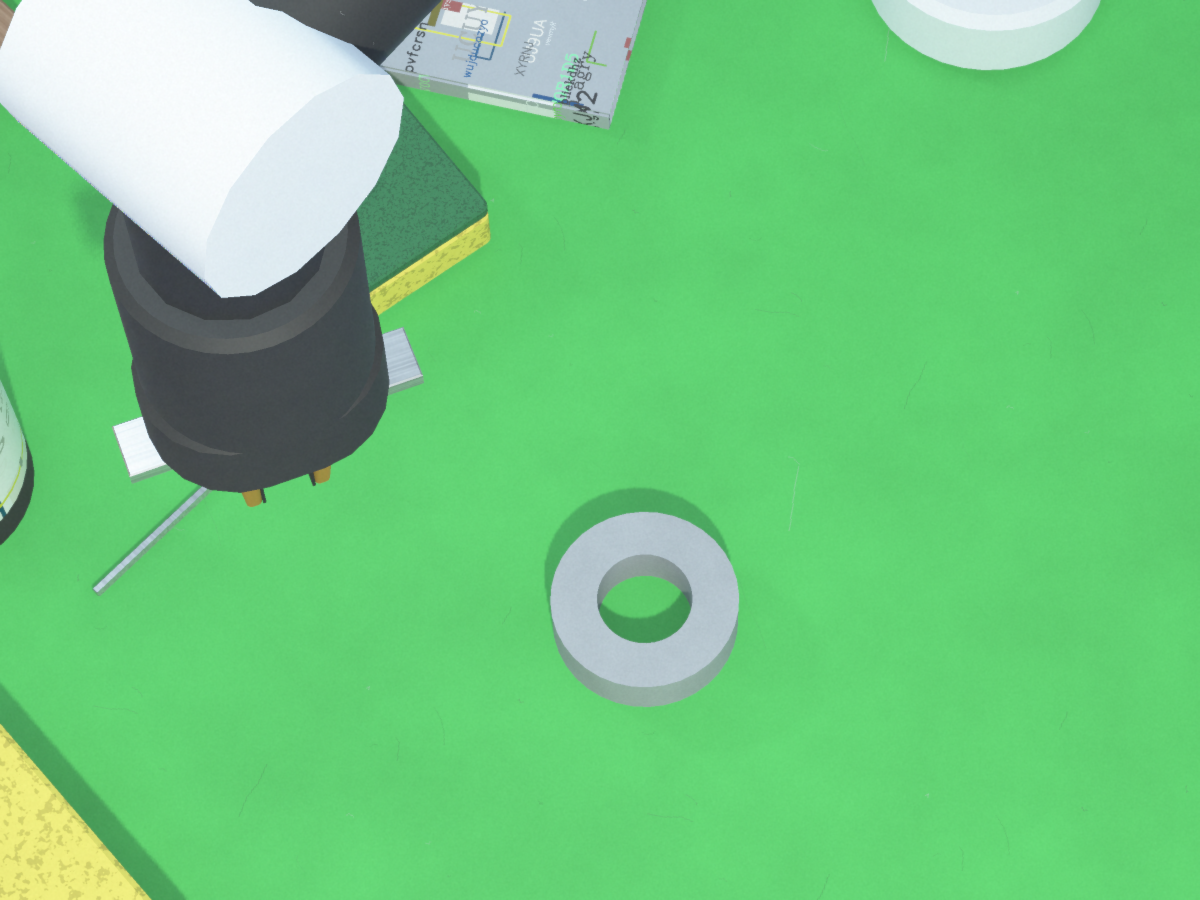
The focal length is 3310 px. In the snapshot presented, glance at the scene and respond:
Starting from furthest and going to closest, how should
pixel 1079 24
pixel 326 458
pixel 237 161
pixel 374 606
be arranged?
pixel 1079 24
pixel 374 606
pixel 326 458
pixel 237 161

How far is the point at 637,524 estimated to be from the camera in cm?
111.7

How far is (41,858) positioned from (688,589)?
0.761 feet

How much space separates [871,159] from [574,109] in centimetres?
10.9

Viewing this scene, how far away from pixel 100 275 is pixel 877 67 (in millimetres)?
292

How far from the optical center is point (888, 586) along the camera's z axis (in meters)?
1.13

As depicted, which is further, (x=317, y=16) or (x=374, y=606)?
(x=374, y=606)

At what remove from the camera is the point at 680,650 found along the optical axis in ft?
3.60

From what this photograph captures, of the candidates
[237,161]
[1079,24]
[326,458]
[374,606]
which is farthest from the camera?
[1079,24]

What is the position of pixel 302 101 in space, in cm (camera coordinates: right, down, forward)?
(-7.0, -8.2, 77.6)

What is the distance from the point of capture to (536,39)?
1207mm

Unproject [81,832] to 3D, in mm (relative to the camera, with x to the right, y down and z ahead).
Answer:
(-165, 122, 1056)

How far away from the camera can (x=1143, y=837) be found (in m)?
1.09

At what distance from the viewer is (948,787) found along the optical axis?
109.6cm

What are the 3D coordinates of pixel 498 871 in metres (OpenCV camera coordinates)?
(-0.033, 0.138, 1.087)

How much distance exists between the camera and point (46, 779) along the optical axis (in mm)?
1065

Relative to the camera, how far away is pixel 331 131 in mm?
795

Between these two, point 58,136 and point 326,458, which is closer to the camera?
point 58,136

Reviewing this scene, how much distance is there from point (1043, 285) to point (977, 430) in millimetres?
62

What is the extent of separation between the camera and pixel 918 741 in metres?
1.10

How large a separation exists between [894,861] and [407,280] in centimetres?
26.7

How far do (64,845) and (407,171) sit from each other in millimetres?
271

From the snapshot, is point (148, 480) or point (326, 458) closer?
point (326, 458)
